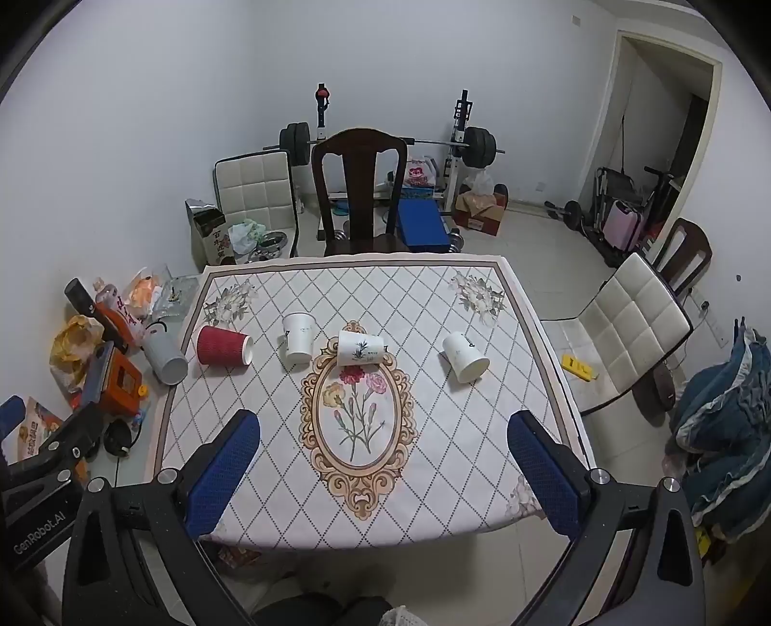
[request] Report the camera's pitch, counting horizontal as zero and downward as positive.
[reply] Approx. 49 deg.
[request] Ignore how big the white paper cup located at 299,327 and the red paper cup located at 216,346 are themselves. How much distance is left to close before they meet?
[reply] Approx. 0.073 m.
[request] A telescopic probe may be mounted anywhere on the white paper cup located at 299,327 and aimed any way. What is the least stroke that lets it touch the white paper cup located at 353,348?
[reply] Approx. 0.054 m.
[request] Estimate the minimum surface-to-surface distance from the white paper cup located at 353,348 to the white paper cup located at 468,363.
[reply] Approx. 0.122 m.
